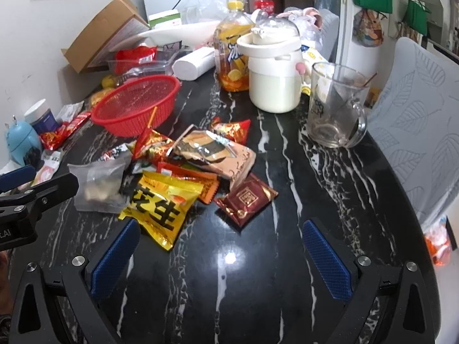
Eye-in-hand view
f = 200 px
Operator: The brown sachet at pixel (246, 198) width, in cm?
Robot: 3.6 centimetres
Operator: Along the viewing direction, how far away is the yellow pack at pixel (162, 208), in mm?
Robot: 186 millimetres
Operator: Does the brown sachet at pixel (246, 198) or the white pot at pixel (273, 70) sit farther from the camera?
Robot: The white pot
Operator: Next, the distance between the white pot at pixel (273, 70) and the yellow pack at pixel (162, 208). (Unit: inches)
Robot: 9.6 inches
